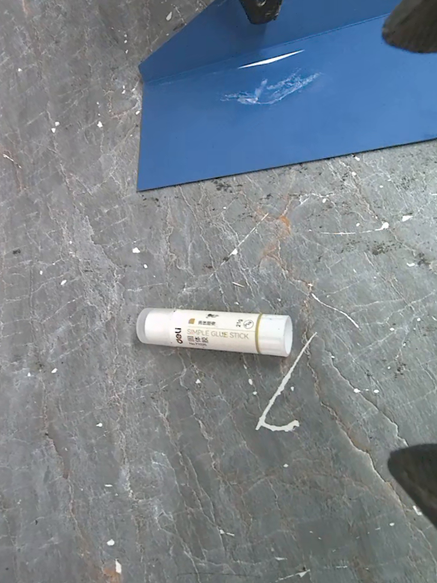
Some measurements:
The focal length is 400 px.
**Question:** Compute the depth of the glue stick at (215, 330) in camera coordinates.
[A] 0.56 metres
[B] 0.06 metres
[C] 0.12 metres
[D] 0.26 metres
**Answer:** D

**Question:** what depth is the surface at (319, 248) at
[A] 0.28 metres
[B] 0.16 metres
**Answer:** A

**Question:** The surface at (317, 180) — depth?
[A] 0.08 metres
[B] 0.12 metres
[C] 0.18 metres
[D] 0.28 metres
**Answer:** D

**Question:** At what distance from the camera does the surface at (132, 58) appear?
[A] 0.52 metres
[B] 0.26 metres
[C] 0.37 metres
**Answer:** C

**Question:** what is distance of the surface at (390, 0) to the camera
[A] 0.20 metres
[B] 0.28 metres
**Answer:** B

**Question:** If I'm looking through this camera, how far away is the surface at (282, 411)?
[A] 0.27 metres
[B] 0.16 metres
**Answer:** A

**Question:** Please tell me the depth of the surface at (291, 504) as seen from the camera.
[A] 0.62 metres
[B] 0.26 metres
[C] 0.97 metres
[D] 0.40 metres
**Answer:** B

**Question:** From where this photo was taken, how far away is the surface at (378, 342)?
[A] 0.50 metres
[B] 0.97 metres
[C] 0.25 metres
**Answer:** C

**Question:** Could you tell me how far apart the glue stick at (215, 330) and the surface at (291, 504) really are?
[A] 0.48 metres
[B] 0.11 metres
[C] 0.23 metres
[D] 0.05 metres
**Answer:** B

